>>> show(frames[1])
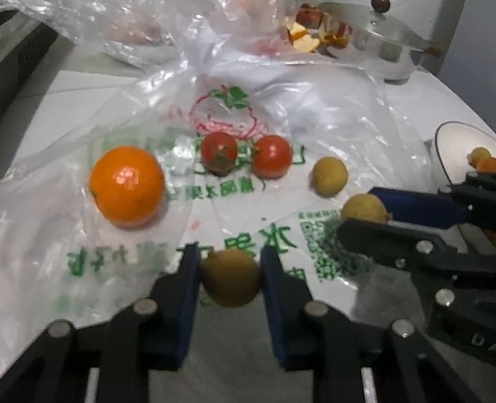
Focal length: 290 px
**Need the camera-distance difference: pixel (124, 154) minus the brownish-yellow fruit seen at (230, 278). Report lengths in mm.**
About 32 mm.

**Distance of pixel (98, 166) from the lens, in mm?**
Somewhere near 134 mm.

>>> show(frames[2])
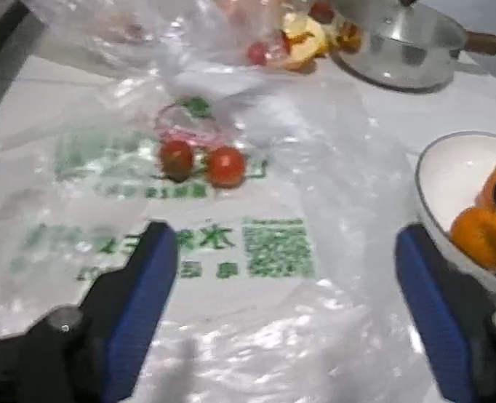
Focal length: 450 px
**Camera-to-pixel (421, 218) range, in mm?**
I'd estimate 290 mm.

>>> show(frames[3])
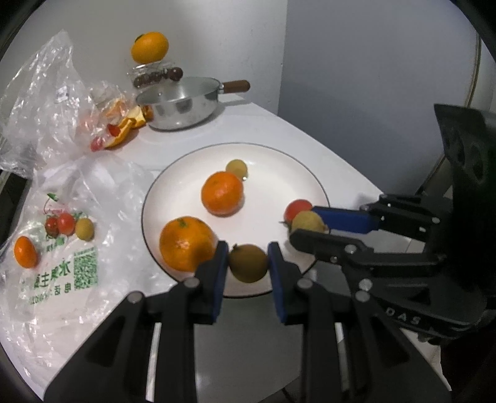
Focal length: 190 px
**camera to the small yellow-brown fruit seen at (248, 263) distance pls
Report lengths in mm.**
Roughly 104 mm.

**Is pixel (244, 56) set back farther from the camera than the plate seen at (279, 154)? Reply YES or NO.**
YES.

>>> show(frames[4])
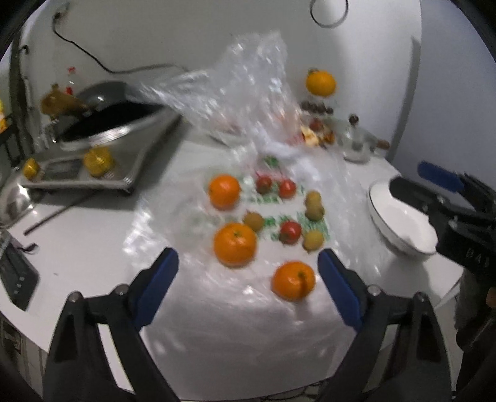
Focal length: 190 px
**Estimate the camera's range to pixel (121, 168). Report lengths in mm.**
The camera is 197 mm from pixel (121, 168).

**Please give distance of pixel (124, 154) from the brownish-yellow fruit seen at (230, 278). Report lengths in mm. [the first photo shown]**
approx 85 mm

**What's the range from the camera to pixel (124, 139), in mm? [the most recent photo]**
243 mm, roughly.

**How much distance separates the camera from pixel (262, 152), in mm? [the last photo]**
294 mm, roughly.

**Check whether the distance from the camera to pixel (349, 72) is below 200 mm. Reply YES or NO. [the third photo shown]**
NO.

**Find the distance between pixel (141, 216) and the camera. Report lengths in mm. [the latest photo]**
It's roughly 186 mm from the lens.

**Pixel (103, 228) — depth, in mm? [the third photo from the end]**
278 mm or so.

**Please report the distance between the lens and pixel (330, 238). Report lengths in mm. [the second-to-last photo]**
About 112 mm.

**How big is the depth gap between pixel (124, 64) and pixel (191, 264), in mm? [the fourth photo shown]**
237 mm behind.

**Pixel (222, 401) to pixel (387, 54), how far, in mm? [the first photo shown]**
Roughly 378 mm in a straight line.

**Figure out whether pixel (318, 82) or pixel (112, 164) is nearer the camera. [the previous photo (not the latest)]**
Pixel (112, 164), I think.

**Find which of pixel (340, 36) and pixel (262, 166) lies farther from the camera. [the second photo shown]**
Pixel (340, 36) is the farther one.

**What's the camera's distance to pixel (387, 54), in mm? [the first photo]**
Close to 294 mm.

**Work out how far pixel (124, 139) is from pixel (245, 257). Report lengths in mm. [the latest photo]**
About 251 mm.

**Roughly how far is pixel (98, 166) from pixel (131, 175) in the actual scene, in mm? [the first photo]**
About 19 mm, straight-line.

